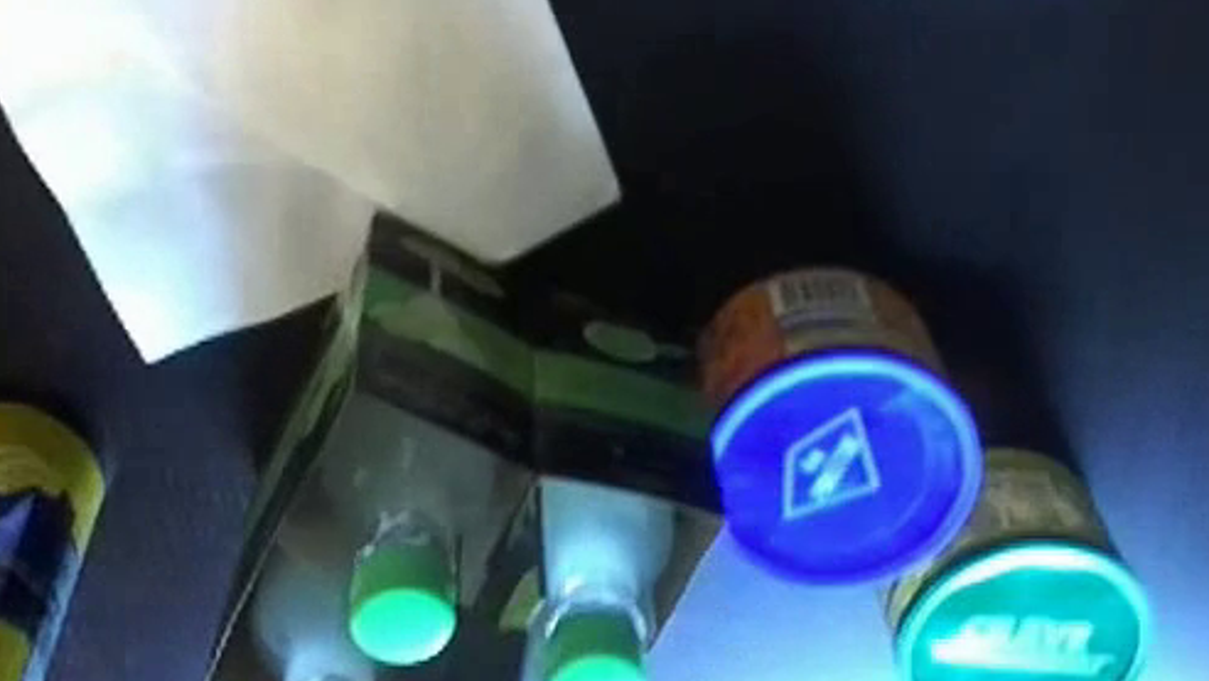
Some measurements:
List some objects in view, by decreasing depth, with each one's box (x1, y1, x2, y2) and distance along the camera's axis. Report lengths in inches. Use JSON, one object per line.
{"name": "blue lid jar", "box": [703, 270, 983, 585], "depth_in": 21.4}
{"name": "green cap bottle", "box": [349, 524, 457, 666], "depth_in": 17.1}

